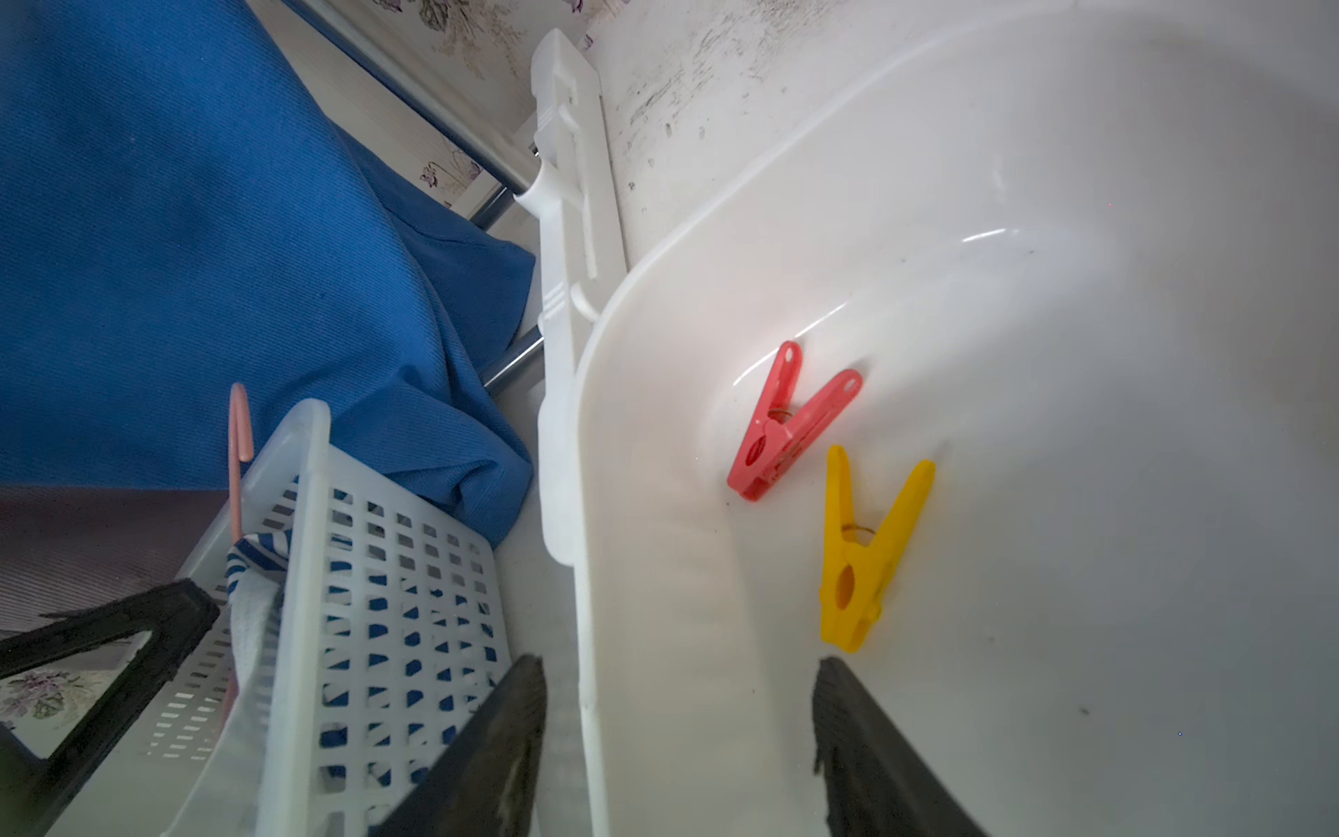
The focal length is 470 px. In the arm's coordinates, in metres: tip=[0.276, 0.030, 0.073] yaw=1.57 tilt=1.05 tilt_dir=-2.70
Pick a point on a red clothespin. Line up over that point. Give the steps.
Red clothespin: at (778, 434)
Spot straight below the gripper: (807, 673)
Error right in the picture ~ 0.003 m
Error up in the picture ~ 0.070 m
Picture right, in the arm's axes = (cos(yaw), sin(yaw)) = (cos(1.57), sin(1.57)) = (0.001, 1.000)
Picture up, in the arm's axes = (-sin(yaw), cos(yaw)) = (-1.000, 0.001)
Move = error right * picture right + error up * picture up = 0.003 * (0.001, 1.000) + 0.070 * (-1.000, 0.001) = (-0.070, 0.003) m
Goal = tip + move = (0.276, 0.030) + (-0.070, 0.003) = (0.206, 0.033) m
Distance to move = sqrt((-0.070)**2 + 0.003**2) = 0.070 m
Lined up before the move (within 0.02 m)? 0.070 >= 0.02, so no
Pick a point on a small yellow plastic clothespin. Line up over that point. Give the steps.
Small yellow plastic clothespin: at (858, 568)
Spot straight below the gripper: (807, 673)
Error right in the picture ~ 0.023 m
Error up in the picture ~ 0.026 m
Picture right, in the arm's axes = (cos(yaw), sin(yaw)) = (cos(1.57), sin(1.57)) = (0.001, 1.000)
Picture up, in the arm's axes = (-sin(yaw), cos(yaw)) = (-1.000, 0.001)
Move = error right * picture right + error up * picture up = 0.023 * (0.001, 1.000) + 0.026 * (-1.000, 0.001) = (-0.026, 0.023) m
Goal = tip + move = (0.276, 0.030) + (-0.026, 0.023) = (0.250, 0.053) m
Distance to move = sqrt((-0.026)**2 + 0.023**2) = 0.035 m
Lined up before the move (within 0.02 m)? 0.035 >= 0.02, so no
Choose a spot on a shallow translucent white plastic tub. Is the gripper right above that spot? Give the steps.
Shallow translucent white plastic tub: at (1043, 231)
Spot straight below the gripper: (807, 673)
Error right in the picture ~ 0.089 m
Error up in the picture ~ 0.111 m
Picture right, in the arm's axes = (cos(yaw), sin(yaw)) = (cos(1.57), sin(1.57)) = (0.001, 1.000)
Picture up, in the arm's axes = (-sin(yaw), cos(yaw)) = (-1.000, 0.001)
Move = error right * picture right + error up * picture up = 0.089 * (0.001, 1.000) + 0.111 * (-1.000, 0.001) = (-0.111, 0.089) m
Goal = tip + move = (0.276, 0.030) + (-0.111, 0.089) = (0.165, 0.119) m
Distance to move = sqrt((-0.111)**2 + 0.089**2) = 0.142 m
Lined up (within 0.02 m)? 0.142 >= 0.02, so no
